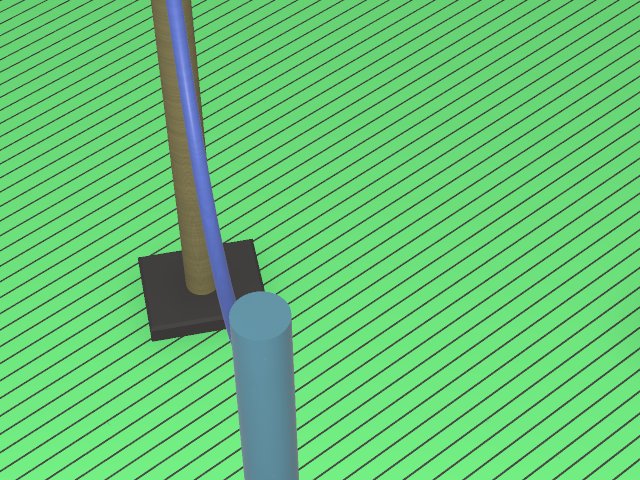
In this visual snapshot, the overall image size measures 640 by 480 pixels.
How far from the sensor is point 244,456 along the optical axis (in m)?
0.677

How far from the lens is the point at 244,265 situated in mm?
1073

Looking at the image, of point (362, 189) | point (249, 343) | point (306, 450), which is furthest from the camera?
point (362, 189)

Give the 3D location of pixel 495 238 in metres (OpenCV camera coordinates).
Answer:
(0.121, -0.001, 1.105)

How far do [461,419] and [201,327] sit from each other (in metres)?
0.180

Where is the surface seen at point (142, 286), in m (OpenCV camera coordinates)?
(-0.119, 0.031, 1.076)

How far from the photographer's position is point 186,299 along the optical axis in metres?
1.055

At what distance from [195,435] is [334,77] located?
0.333m

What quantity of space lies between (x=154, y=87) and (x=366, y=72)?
0.160 m

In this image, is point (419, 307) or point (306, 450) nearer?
point (306, 450)

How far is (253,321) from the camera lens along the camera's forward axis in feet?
2.006

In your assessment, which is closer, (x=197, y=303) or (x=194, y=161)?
(x=194, y=161)

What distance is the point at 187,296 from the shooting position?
1.057 metres

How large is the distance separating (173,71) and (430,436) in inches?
11.08

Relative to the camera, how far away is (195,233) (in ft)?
3.314

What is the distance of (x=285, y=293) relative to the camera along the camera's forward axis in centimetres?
107.6

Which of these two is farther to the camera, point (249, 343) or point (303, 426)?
point (303, 426)

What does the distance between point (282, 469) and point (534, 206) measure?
1.615 ft

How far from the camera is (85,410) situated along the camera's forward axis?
1017 mm

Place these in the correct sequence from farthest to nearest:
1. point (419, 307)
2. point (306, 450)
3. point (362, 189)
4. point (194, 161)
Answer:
point (362, 189), point (419, 307), point (306, 450), point (194, 161)

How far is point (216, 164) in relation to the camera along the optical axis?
1.154 m

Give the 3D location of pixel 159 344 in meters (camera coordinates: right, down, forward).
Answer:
(-0.105, 0.068, 1.050)

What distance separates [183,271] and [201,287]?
0.026 m
